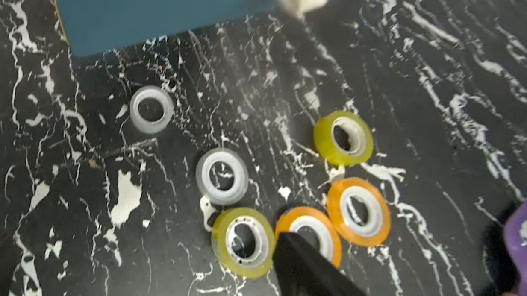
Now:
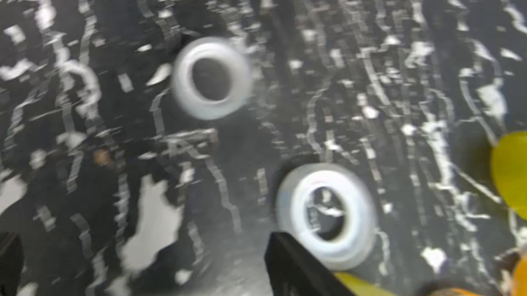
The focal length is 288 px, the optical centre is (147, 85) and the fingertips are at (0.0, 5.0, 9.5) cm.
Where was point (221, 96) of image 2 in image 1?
[158, 118]
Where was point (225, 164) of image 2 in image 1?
[164, 157]
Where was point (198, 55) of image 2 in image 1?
[142, 96]
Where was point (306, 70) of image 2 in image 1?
[207, 97]
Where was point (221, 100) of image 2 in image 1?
[158, 120]
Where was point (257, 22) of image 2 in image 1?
[175, 73]
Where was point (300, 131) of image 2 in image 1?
[205, 132]
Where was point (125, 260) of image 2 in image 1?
[112, 219]
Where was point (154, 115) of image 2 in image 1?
[122, 135]
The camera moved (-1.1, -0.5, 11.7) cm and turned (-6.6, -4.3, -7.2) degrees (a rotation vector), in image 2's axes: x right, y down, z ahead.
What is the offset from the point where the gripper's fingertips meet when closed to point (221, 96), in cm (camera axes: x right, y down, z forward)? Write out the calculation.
Same point in image 1: (158, 118)
Lens distortion: small
Corrected for the turn = (158, 118) rotated by (6.6, 4.3, 7.2) degrees = (177, 87)
Shift in x = 177 − 221 = -44 px
Pixels from centre = 177 − 147 = 30 px
Depth = (focal length × move right − pixels from centre × move ahead) / shift = (288 × (-1.1) − 30 × 11.7) / (-44) = (-316.8 − 351) / (-44) = -667.8 / (-44) = 15.2 cm
Right of the camera = (x − centre x) × depth / focal length = (221 − 147) × 15.2 / 288 = 3.9 cm
Down from the camera = (y − centre y) × depth / focal length = (96 − 85) × 15.2 / 288 = 0.6 cm
From the fingertips = (right, down, depth) − fingertips = (3.9, 0.6, 15.2) − (0.0, 5.0, 9.5) = (3.9, -4.4, 5.7) cm
Between the fingers? no
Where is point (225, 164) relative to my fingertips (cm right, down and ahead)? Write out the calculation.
Same point in image 1: (164, 157)
Lens distortion: small
Corrected for the turn = (164, 157) rotated by (6.6, 4.3, 7.2) degrees = (178, 126)
Shift in x = 178 − 225 = -47 px
Pixels from centre = 178 − 147 = 31 px
Depth = (focal length × move right − pixels from centre × move ahead) / shift = (288 × (-1.1) − 31 × 11.7) / (-47) = (-316.8 − 362.7) / (-47) = -679.5 / (-47) = 14.5 cm
Right of the camera ≈ 4.0 cm
Down from the camera ≈ 3.7 cm
From the fingertips = (right, down, depth) − fingertips = (4.0, 3.7, 14.5) − (0.0, 5.0, 9.5) = (4.0, -1.3, 5.0) cm
Between the fingers? no
